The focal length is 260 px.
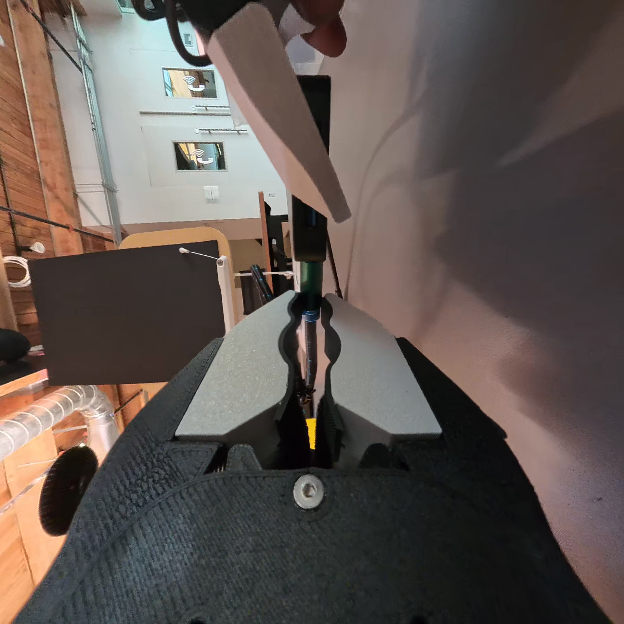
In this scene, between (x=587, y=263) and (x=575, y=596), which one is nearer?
(x=575, y=596)

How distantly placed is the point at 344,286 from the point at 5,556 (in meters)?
4.36

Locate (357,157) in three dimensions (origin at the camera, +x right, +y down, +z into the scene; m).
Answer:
(0.036, -0.124, 0.210)

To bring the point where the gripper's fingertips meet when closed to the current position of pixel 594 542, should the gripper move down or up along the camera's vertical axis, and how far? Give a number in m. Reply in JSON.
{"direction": "down", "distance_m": 0.074}

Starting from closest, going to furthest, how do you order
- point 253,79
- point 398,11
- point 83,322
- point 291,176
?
1. point 253,79
2. point 291,176
3. point 398,11
4. point 83,322

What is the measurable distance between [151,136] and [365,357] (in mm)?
5619

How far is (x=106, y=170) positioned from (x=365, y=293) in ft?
17.39

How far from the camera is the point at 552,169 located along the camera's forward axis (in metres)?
0.07

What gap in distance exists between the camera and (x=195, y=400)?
2.82 inches

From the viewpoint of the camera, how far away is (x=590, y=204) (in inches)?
2.63

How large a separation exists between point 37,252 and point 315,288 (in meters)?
4.63

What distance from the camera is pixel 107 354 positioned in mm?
571

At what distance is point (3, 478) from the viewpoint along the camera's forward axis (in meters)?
2.55

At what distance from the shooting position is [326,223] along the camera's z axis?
10.3cm

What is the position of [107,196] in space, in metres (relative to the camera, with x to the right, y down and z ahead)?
(-3.068, -1.738, 3.926)

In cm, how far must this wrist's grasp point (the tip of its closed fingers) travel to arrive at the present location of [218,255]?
43.8

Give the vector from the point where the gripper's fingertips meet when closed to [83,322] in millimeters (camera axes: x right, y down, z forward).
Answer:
(-496, 33, 426)

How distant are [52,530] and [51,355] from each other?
1335 mm

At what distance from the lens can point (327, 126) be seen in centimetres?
8.5

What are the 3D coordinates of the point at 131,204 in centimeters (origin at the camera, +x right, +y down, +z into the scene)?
(-292.6, -174.1, 424.2)

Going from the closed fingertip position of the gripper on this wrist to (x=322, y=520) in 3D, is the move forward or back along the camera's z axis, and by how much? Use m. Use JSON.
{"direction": "back", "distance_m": 0.098}

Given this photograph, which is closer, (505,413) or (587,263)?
(587,263)

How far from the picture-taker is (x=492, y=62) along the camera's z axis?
0.291 feet

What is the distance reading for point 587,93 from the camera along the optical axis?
0.07m

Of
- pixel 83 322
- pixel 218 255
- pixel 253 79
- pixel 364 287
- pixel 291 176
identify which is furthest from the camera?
pixel 83 322

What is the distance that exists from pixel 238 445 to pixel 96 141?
5.40 meters

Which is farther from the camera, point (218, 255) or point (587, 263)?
point (218, 255)
